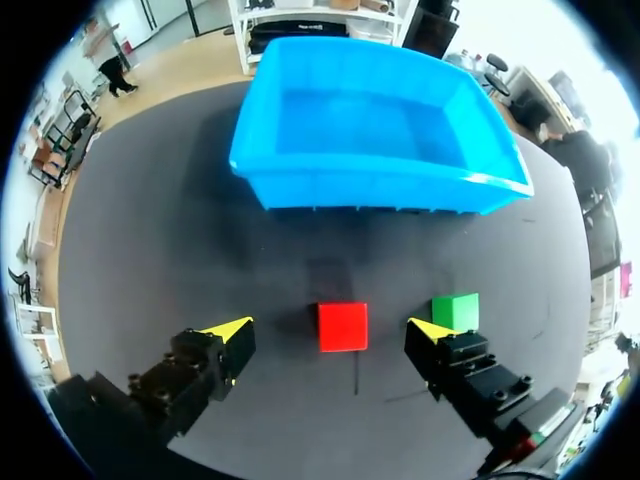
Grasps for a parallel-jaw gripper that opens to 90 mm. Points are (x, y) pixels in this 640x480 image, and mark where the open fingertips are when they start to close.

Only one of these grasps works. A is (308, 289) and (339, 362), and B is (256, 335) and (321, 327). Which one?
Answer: A

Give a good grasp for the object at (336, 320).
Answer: [[301, 323], [375, 321]]

